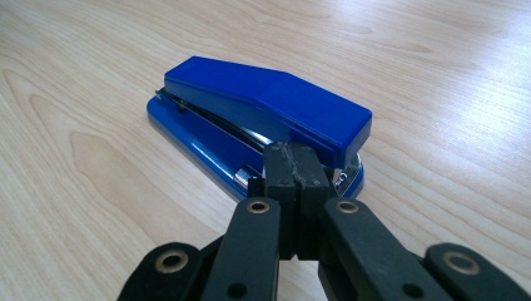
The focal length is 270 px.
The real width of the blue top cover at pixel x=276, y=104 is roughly 1.1 inches.
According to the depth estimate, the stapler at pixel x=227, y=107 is 4.8 inches from the camera.
